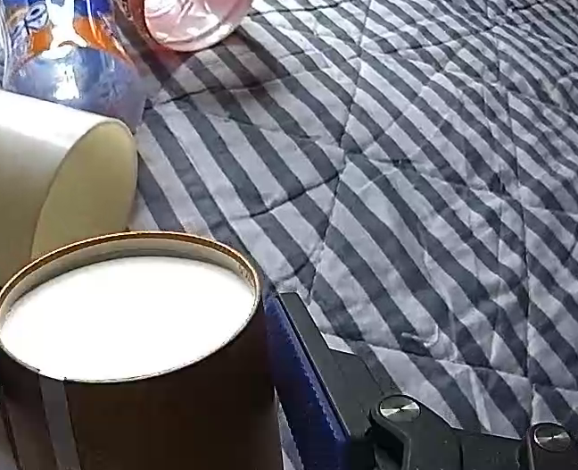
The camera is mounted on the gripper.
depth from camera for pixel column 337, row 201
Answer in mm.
261 mm.
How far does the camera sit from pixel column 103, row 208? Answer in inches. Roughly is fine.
7 in.
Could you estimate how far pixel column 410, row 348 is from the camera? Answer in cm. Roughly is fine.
22 cm.
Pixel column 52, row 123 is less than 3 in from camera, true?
No.
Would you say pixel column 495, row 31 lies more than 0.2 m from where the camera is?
Yes.
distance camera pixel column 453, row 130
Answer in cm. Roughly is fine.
31 cm.
